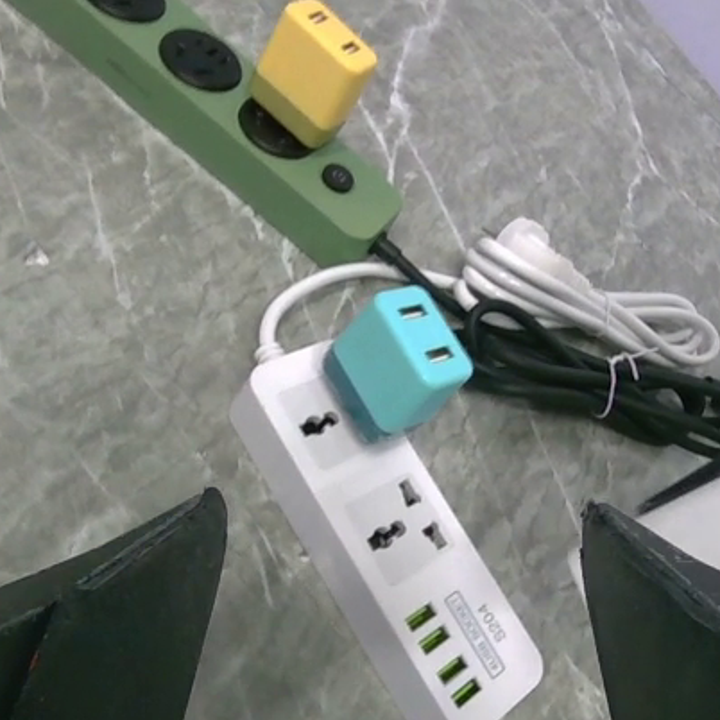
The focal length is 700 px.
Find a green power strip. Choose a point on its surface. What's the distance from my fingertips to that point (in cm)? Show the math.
Where the fingertips would meet: at (401, 514), depth ~ 14.9 cm
Green power strip: at (326, 197), depth ~ 31.9 cm
Ahead = object depth - fingertip depth = 31.9 - 14.9 = 17.0 cm
Right of the fingertips ~ -4.1 cm
Down from the fingertips ~ -12.4 cm
Straight-line distance = sqrt(ahead**2 + right**2 + down**2) = sqrt(17.0**2 + (-4.1)**2 + (-12.4)**2) = 21.4 cm
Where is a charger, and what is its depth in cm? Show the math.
Position in the image: (398, 362)
Opposite edges: (362, 309), (428, 418)
Apparent size = sqrt((428 - 362)**2 + (418 - 309)**2) = 127 px
Actual size ~ 4.4 cm
Depth = focal length * actual size / apparent size = 700 * 4.4 / 127 = 24.3 cm
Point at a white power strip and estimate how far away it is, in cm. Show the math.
Position in the image: (457, 660)
Opposite edges: (325, 577), (446, 504)
Apparent size = sqrt((446 - 325)**2 + (577 - 504)**2) = 141 px
Actual size ~ 5.4 cm
Depth = focal length * actual size / apparent size = 700 * 5.4 / 141 = 26.8 cm
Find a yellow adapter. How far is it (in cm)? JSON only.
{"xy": [314, 68], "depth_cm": 29.2}
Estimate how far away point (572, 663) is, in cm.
31.2
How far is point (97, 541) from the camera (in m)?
0.24
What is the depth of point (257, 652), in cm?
25.2
